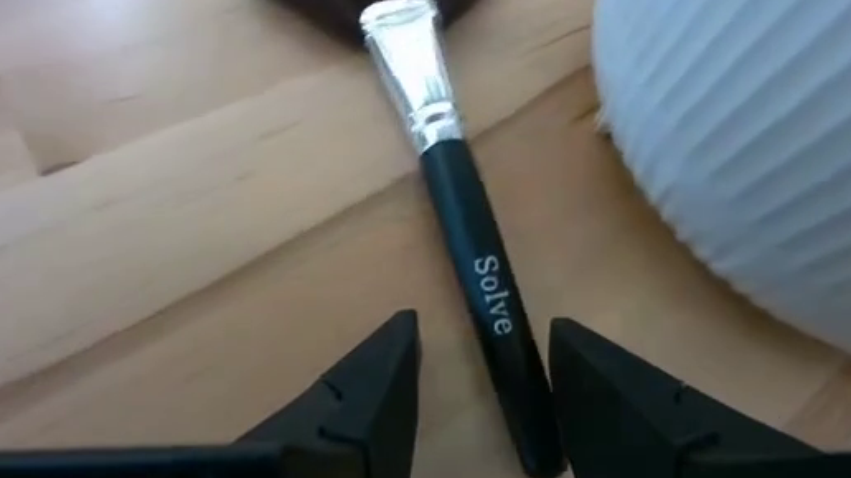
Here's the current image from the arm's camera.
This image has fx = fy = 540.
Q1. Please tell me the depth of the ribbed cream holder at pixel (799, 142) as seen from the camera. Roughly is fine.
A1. 8 cm.

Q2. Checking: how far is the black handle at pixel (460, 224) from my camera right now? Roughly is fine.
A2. 11 cm.

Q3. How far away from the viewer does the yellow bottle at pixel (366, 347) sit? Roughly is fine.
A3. Not in this picture.

